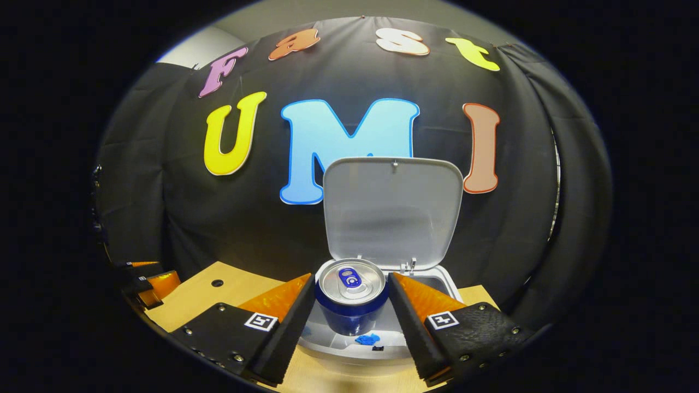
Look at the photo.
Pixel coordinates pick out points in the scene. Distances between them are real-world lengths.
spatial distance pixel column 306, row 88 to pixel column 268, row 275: 0.701 meters
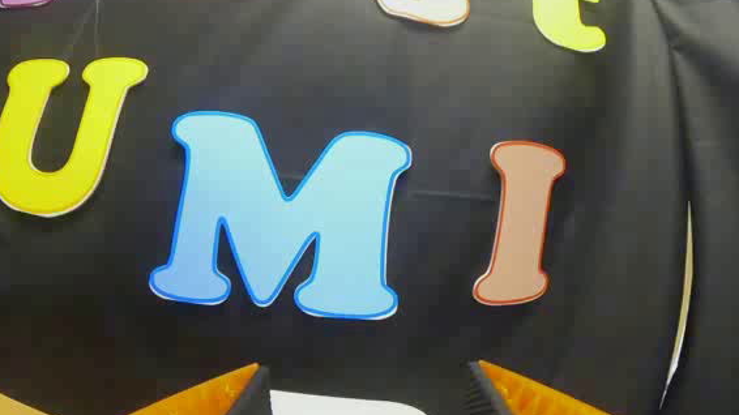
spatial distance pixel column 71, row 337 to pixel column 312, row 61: 0.618 meters
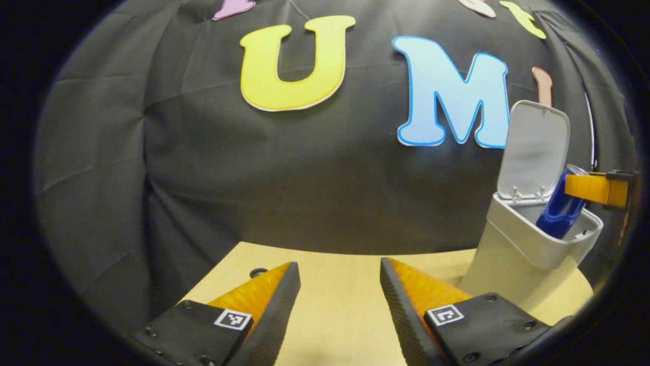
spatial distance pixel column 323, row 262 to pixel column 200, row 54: 0.901 meters
